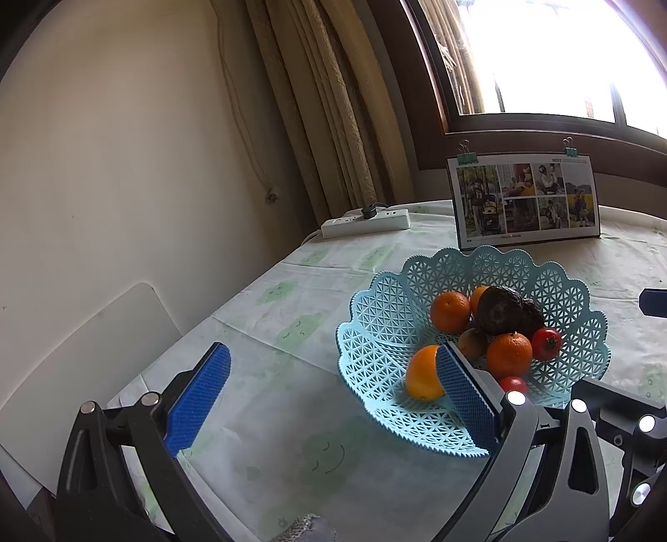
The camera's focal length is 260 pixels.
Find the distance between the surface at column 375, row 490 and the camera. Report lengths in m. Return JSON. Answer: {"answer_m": 0.119}
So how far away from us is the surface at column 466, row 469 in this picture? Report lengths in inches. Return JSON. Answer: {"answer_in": 4.4}
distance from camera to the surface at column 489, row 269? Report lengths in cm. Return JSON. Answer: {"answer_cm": 23.1}
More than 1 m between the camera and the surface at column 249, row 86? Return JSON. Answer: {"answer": false}
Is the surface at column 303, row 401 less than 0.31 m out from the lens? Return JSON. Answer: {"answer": true}
